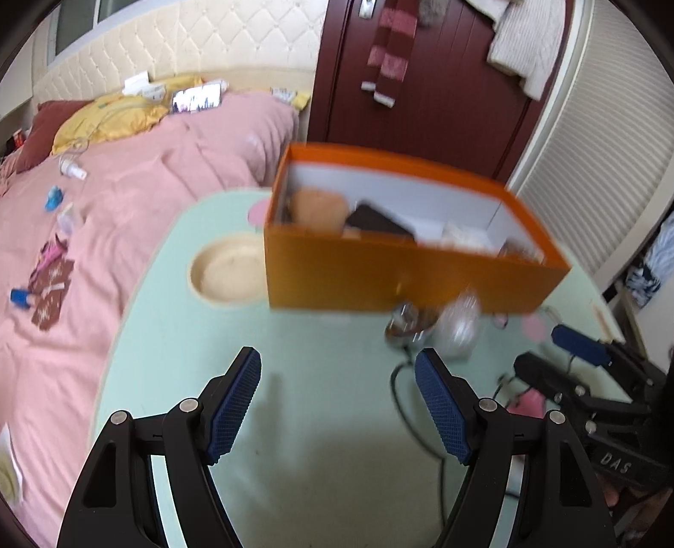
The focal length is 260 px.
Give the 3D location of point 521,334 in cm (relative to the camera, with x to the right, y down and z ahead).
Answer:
(16.5, 5.2, 18.7)

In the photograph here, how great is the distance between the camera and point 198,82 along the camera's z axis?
2.058 feet

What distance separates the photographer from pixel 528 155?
0.72 meters

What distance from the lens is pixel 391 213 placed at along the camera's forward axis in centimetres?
26.2

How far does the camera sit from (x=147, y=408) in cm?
10.6

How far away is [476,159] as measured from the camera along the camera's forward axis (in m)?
0.83

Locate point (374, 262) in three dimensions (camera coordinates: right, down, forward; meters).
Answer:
(0.020, -0.006, 0.138)

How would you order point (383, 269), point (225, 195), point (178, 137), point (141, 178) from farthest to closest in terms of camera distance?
1. point (178, 137)
2. point (141, 178)
3. point (225, 195)
4. point (383, 269)

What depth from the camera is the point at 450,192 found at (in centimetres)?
24.6

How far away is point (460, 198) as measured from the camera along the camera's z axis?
0.25 m

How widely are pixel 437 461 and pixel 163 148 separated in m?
0.62

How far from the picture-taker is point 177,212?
303 mm

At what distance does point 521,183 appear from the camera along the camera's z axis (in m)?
0.80

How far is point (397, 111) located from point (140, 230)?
822 mm

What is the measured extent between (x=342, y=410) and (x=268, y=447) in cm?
4.6

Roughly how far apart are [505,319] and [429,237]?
0.11 metres

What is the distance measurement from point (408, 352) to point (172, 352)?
152mm

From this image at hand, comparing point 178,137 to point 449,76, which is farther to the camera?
point 449,76

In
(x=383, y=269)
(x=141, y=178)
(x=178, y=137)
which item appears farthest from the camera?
(x=178, y=137)

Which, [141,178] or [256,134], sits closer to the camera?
[141,178]

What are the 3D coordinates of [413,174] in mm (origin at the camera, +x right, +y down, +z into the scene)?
(73, -95, 231)

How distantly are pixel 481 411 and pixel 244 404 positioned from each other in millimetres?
85

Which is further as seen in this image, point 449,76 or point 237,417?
point 449,76
